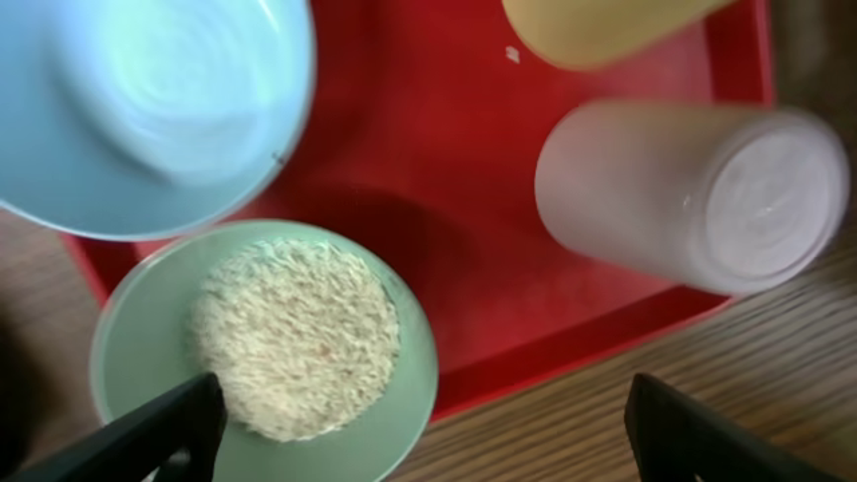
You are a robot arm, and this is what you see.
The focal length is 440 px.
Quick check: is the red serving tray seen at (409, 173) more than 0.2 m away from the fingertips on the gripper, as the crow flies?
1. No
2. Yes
1. No
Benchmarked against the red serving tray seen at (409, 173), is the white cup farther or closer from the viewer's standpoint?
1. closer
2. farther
1. closer
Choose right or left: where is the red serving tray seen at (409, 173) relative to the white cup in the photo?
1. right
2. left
2. left
